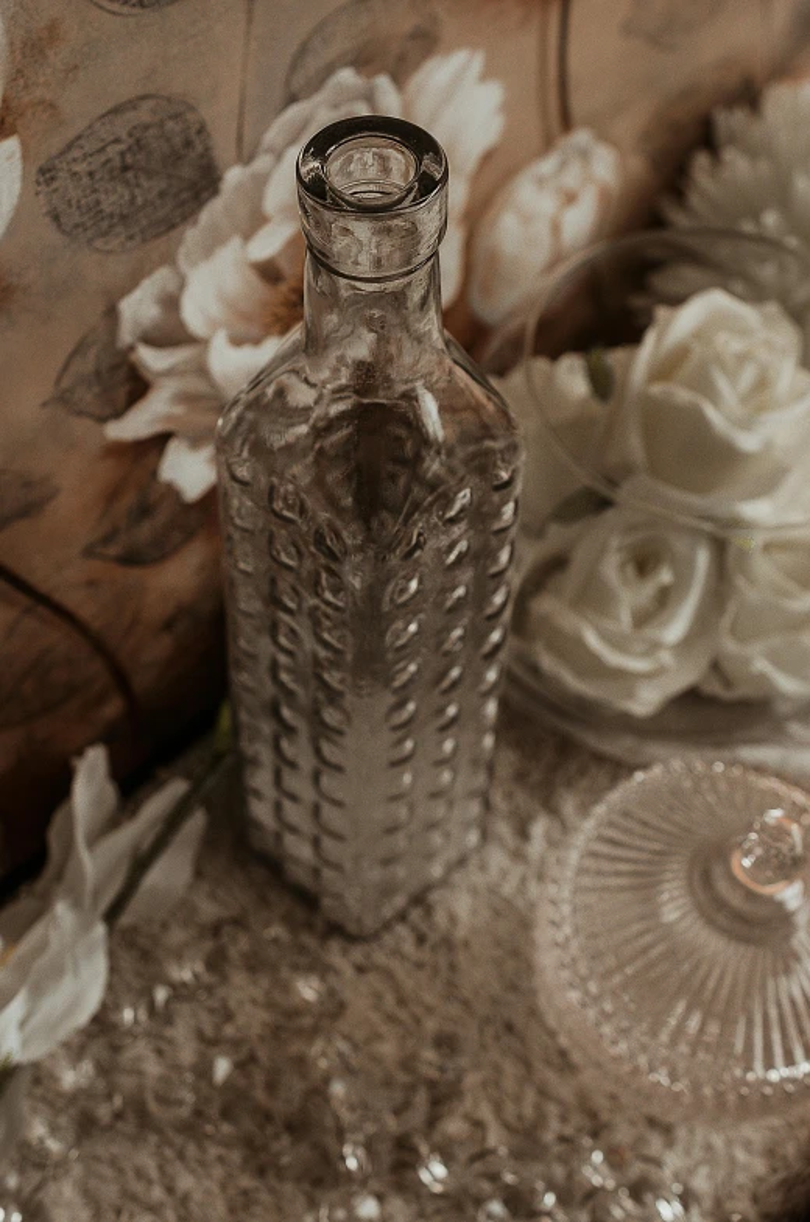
[request] Camera-to-clear glass bottle range? I need it in metres. Return JSON.
[reply] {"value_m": 0.464}
[request] How far into the scene is pixel <351, 1042>, counting from the camera? I need it in metres. Return JSON.
[reply] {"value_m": 0.556}
[request] How far back from the lens is the white rose bud @ <622, 609>? I need it in metres. Return JSON.
[reply] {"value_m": 0.556}
[request] In this picture, how far from the camera is pixel <706, 643>? I need it in metres. Return JSON.
[reply] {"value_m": 0.571}
[request] Need depth of pixel <284, 807> from the camera. I need it in metres. Return JSON.
[reply] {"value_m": 0.556}
